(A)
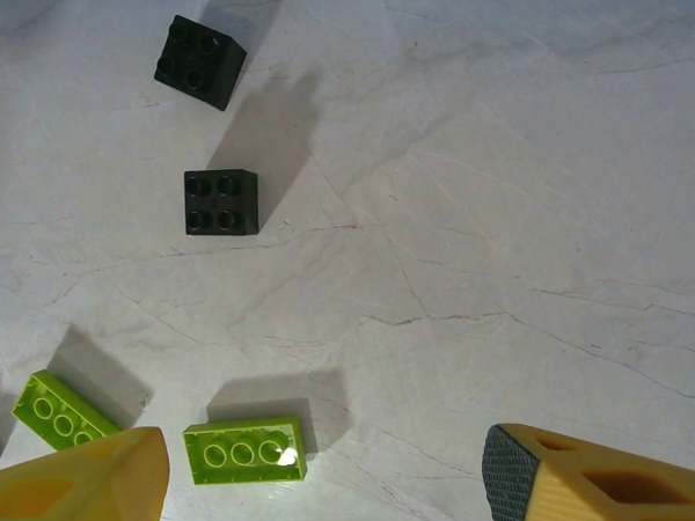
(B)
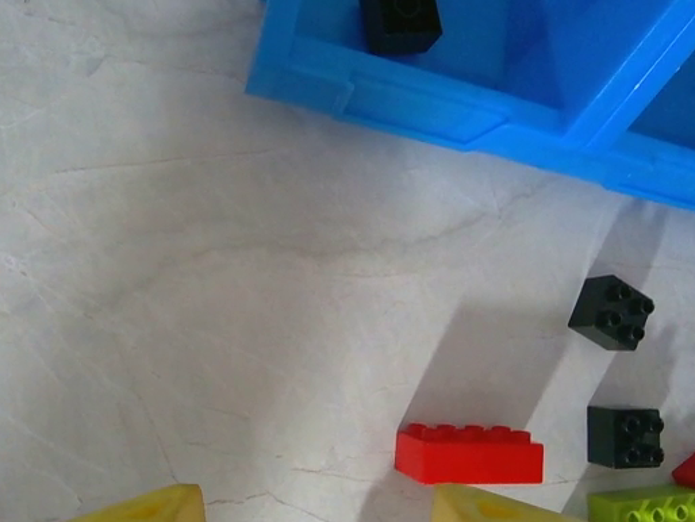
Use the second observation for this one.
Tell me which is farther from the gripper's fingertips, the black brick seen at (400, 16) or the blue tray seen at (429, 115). black brick
